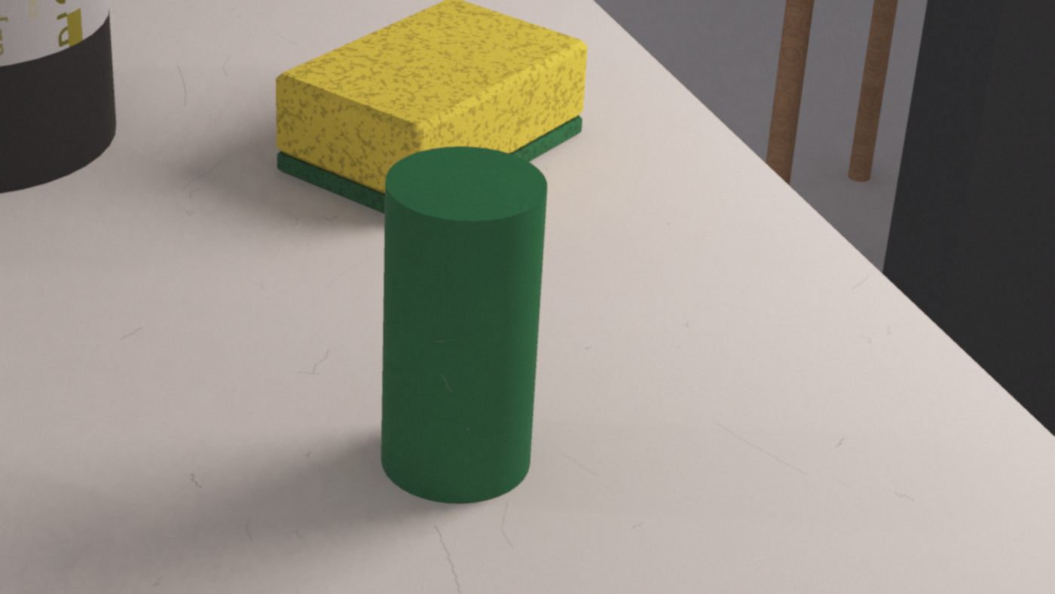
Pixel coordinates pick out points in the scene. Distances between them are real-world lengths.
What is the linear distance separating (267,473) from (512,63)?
18.2cm

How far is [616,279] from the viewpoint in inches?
21.49

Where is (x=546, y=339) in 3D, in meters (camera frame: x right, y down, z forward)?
(0.005, 0.011, 0.516)

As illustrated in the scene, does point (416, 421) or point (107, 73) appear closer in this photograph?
point (416, 421)

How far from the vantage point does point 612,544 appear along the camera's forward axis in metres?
0.442

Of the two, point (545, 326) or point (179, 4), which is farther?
point (179, 4)

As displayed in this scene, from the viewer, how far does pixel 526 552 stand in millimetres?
438

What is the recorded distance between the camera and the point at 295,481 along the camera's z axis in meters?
0.457

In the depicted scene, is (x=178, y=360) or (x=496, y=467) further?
(x=178, y=360)

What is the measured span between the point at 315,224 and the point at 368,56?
59mm

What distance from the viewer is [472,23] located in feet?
2.021

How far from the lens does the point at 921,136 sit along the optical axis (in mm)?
1659

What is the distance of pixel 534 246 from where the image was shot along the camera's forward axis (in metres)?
0.428

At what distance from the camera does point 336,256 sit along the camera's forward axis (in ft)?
1.800

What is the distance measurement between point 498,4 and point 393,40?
0.396 ft

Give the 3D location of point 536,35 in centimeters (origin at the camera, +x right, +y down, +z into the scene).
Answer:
(0.3, -8.2, 61.0)

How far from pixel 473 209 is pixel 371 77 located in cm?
16.8
